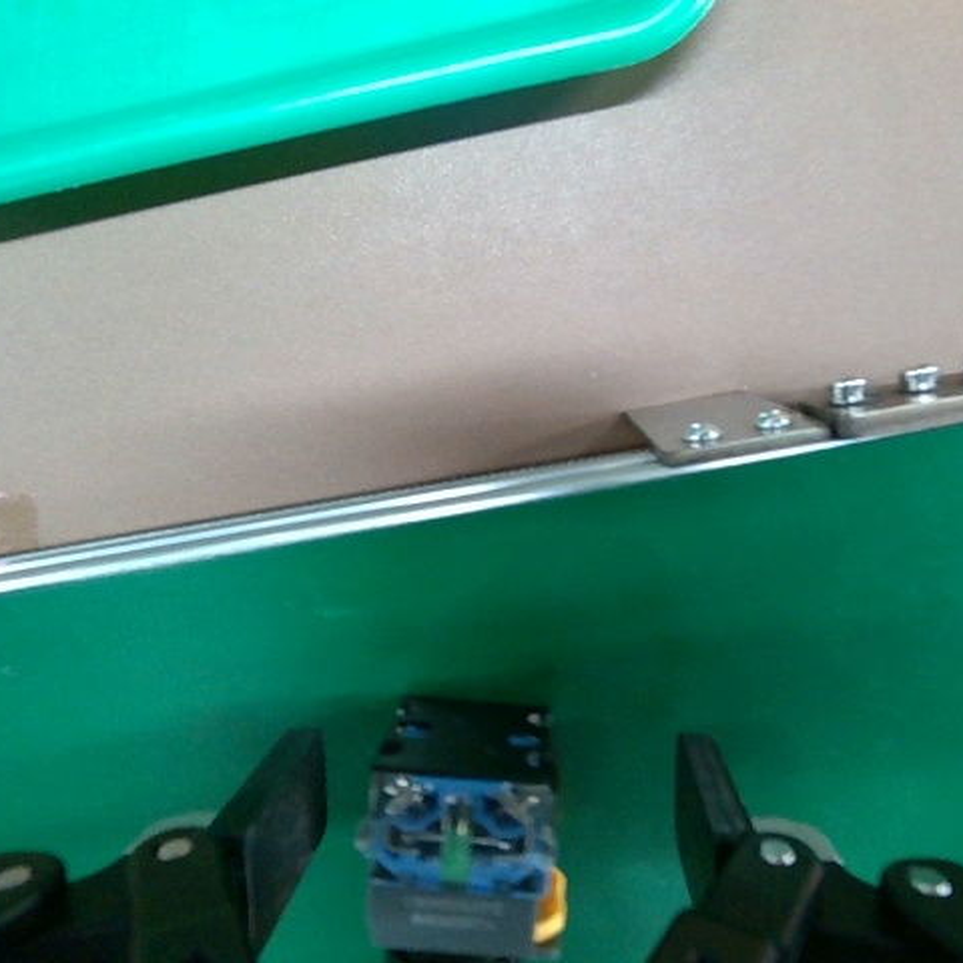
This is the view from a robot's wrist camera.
What's the sideways correction so the jaws line up with the green tray near <37, 95>?
left by 123 millimetres

Approach-axis distance from fingertips to the green tray near <37, 95>, please.
54 millimetres

